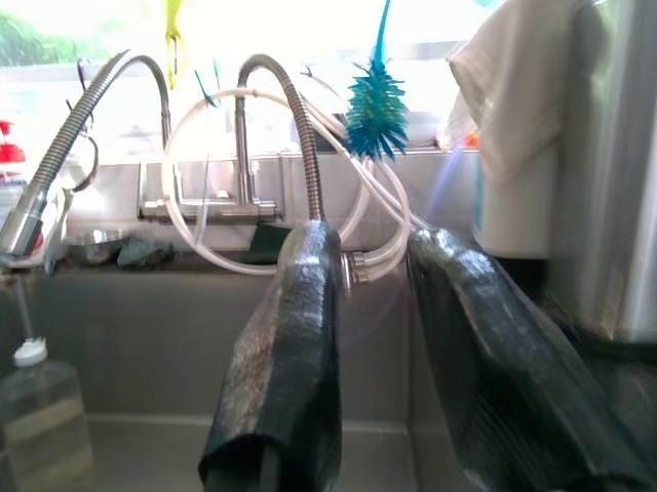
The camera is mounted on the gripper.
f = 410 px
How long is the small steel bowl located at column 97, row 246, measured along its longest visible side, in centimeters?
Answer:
7.4 cm
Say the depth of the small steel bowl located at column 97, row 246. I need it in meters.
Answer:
0.530 m
